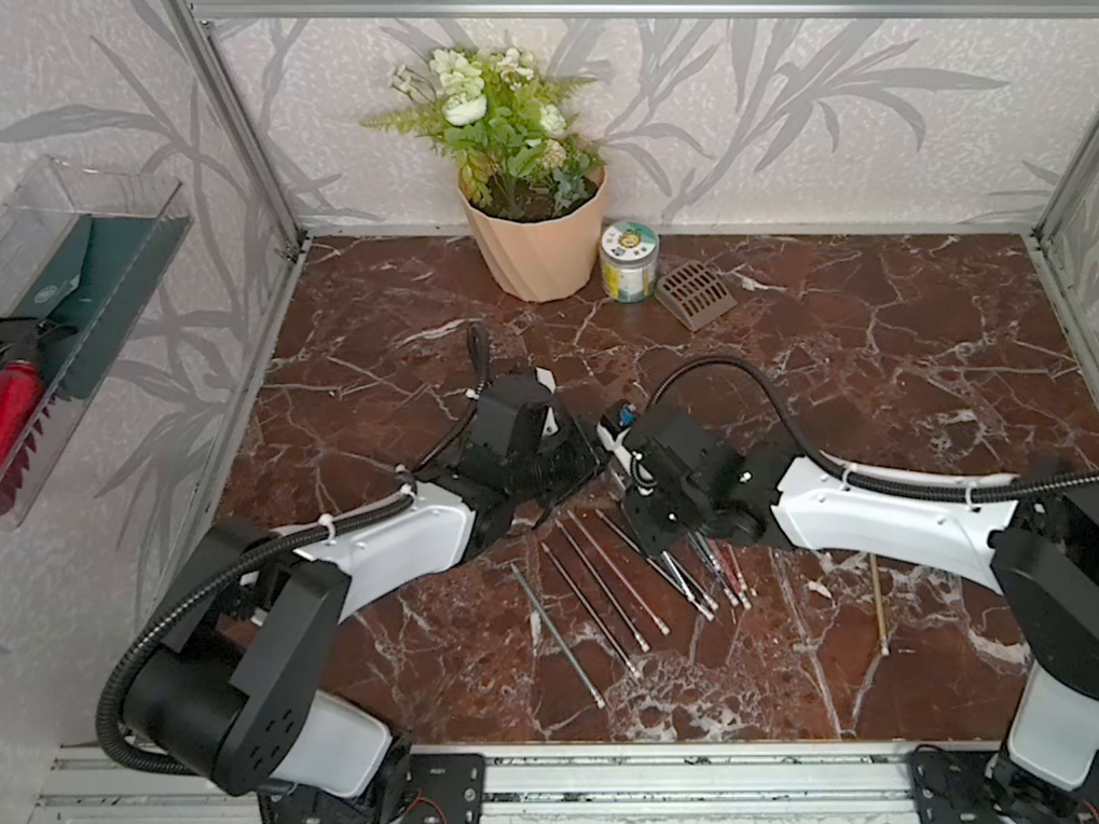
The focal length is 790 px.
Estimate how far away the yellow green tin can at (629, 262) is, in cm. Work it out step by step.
Opposite edges: (629, 222), (629, 303)
Actual size ≈ 11.5 cm
Apparent size = 303 - 222 = 81 px
Distance from the camera = focal length · actual size / apparent size = 790 · 11.5 / 81 = 112.2 cm
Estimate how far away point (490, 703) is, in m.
0.81
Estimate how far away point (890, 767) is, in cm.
78.2
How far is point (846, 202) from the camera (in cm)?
124.2
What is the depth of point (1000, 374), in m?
1.07
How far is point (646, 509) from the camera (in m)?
0.78
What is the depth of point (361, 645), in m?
0.85
